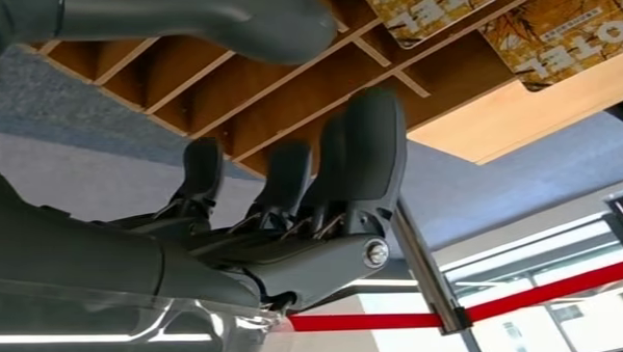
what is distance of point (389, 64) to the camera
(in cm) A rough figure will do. 19 centimeters
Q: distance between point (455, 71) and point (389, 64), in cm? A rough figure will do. 4 centimeters
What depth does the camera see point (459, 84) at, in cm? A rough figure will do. 20 centimeters
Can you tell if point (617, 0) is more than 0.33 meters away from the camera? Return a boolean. False
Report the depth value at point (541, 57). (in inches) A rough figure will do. 8 inches
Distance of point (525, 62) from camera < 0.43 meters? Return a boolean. True
